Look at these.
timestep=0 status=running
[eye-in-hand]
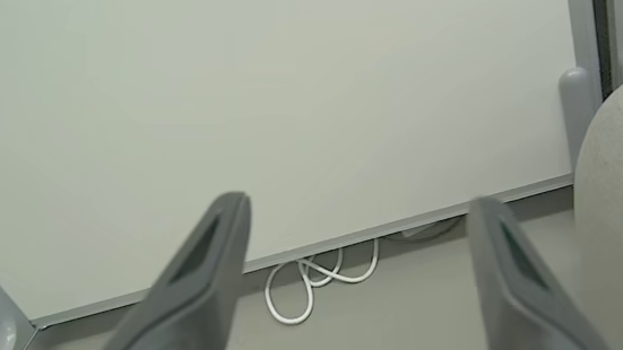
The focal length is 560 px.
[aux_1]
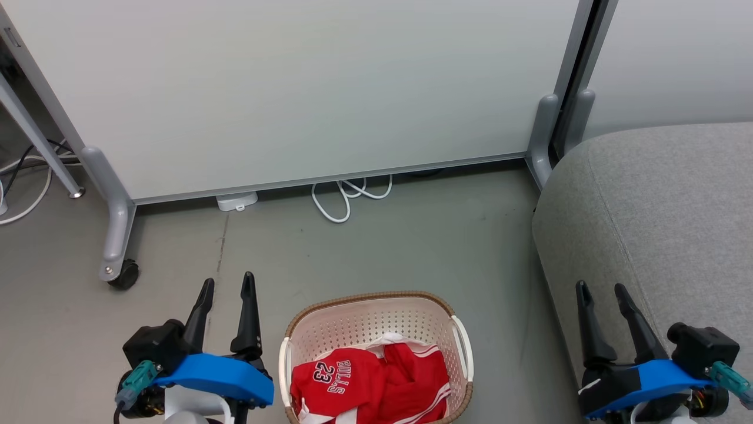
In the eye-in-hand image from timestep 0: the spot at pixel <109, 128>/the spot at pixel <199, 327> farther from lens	spot at pixel <109, 128>
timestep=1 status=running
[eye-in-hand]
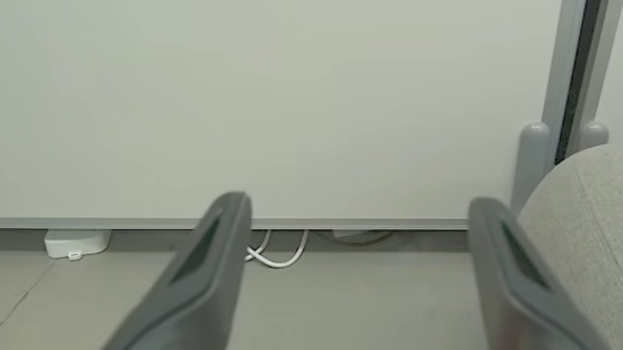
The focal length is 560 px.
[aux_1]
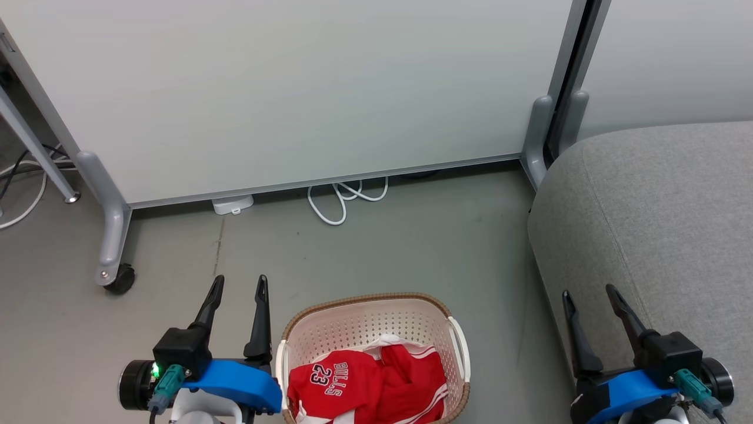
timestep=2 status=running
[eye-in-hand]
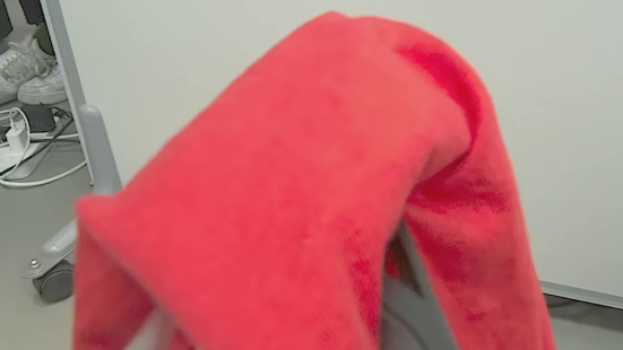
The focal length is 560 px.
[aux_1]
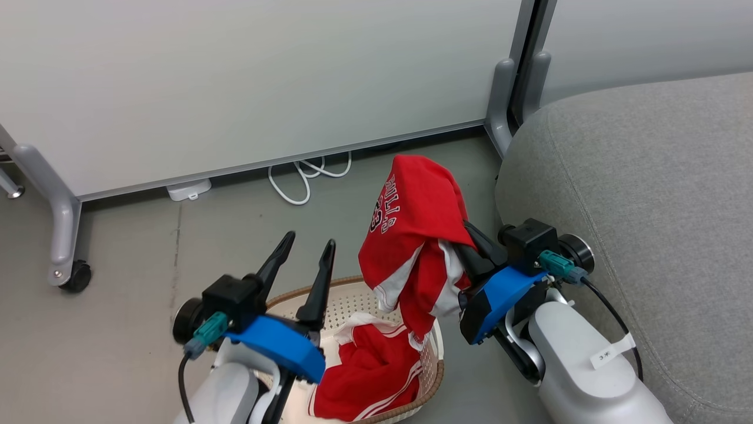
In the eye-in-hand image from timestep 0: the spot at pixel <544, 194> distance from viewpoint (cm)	87.5
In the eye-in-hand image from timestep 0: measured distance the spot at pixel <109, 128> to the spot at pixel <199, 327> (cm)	74.0
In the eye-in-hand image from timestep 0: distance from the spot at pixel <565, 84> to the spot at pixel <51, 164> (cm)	71.3
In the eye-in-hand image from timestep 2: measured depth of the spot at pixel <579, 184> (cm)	62.1
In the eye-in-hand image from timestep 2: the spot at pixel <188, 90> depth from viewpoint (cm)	78.6
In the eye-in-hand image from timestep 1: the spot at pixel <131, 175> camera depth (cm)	82.9
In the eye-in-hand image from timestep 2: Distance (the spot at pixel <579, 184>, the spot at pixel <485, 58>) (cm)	18.9
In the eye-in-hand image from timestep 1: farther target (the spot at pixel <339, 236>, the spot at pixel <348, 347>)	spot at pixel <339, 236>
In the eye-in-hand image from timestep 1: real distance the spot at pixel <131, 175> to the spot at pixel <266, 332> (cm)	30.2
